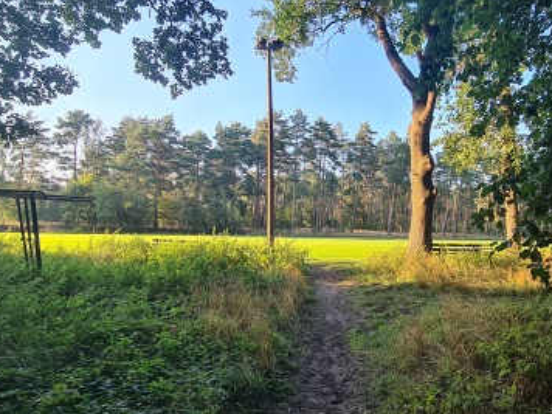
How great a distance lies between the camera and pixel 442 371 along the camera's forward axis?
13.2ft

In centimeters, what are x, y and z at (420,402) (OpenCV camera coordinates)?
(128, 172, 359)

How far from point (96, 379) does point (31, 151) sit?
53890 mm

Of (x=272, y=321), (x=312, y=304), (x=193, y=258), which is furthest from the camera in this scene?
(x=193, y=258)

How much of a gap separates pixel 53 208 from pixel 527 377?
49.5 meters

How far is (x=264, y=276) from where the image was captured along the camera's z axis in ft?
31.2

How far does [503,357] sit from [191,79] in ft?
21.1

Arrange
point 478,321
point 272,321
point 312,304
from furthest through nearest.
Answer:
point 312,304, point 272,321, point 478,321

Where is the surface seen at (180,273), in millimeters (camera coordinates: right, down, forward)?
(-1948, 1386, 8874)

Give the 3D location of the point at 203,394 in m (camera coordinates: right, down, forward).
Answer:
(-0.62, 1.65, 3.74)

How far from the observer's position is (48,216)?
45.5 metres

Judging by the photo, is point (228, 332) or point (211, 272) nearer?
point (228, 332)

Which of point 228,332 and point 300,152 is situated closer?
point 228,332

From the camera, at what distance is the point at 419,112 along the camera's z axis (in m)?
12.4

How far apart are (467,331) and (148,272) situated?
6.56 metres

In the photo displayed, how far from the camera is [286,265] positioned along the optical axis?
1111 centimetres

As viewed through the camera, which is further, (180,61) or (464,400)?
(180,61)

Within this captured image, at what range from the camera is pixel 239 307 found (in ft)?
21.4

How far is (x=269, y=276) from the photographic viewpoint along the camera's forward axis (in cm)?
949

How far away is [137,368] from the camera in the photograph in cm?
414

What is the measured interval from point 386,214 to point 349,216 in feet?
18.7

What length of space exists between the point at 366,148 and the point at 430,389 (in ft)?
178

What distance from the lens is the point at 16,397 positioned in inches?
128
